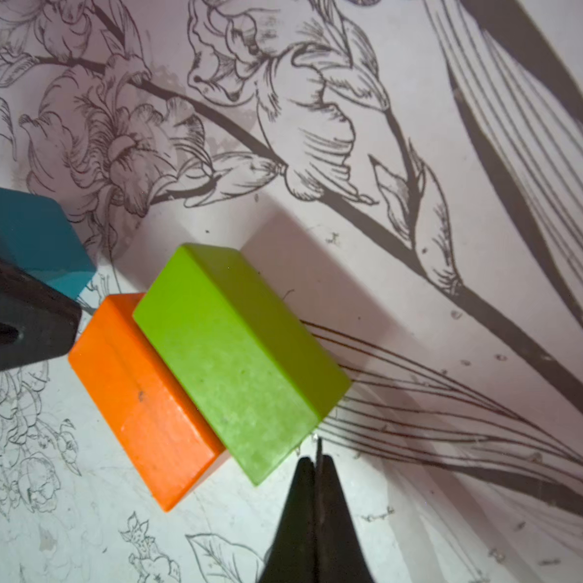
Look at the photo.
Give the depth of the orange block at (x=170, y=442) relative to the camera. Roughly is fine.
10 cm
Could you tell me how long the green block at (x=255, y=370) is in the real world? Roughly is fine.
6 cm
